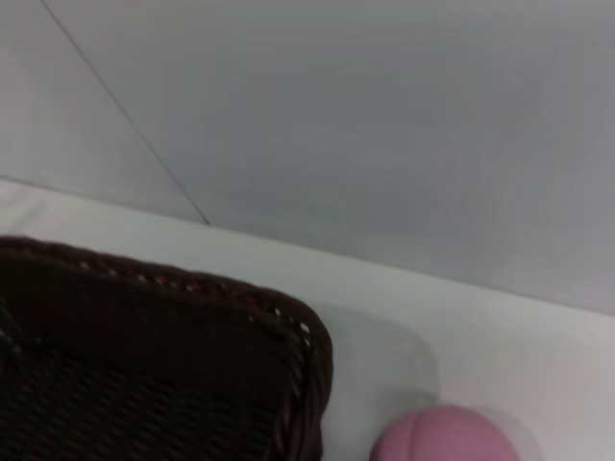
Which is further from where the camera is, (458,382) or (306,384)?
(458,382)

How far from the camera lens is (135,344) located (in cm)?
34.0

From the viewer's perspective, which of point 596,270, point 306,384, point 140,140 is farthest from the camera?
point 140,140

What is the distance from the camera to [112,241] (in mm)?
464

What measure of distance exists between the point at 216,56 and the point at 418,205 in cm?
12.3

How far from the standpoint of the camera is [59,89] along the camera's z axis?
35.9cm

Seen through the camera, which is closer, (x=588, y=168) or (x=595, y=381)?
(x=588, y=168)

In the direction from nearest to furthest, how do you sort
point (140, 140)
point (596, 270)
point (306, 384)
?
point (306, 384) → point (596, 270) → point (140, 140)

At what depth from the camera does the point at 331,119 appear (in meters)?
0.27

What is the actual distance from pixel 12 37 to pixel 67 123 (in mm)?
72

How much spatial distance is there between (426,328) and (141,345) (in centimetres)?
16.4

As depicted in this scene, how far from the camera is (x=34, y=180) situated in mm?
519

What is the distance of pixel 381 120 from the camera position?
10.23 inches

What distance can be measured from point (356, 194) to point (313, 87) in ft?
0.25

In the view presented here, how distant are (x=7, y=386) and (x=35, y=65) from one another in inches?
8.19

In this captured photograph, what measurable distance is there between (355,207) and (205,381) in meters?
0.13

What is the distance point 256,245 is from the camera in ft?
1.37

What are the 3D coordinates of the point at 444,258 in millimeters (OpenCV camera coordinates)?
(75, 15, 333)

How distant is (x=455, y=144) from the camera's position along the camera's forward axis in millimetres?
253

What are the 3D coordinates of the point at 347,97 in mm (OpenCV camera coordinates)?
(15, -59, 257)

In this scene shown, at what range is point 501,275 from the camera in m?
0.32

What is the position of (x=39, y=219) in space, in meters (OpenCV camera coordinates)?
(-0.238, -0.011, 0.510)
